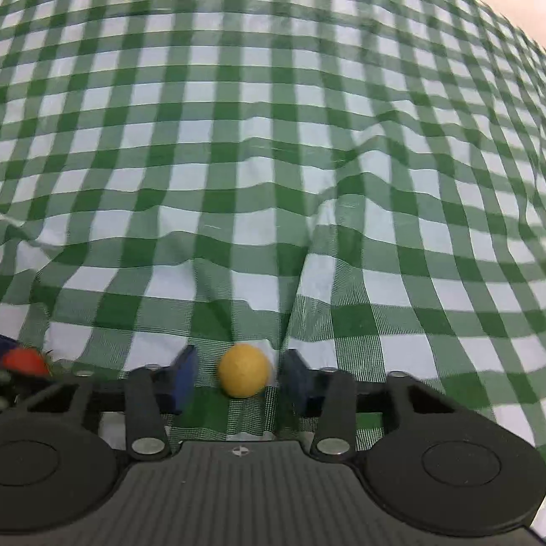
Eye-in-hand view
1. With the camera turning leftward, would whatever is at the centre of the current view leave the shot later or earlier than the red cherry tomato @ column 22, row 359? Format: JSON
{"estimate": "earlier"}
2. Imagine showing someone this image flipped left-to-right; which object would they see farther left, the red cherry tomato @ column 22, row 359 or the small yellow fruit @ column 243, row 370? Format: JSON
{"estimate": "the small yellow fruit"}
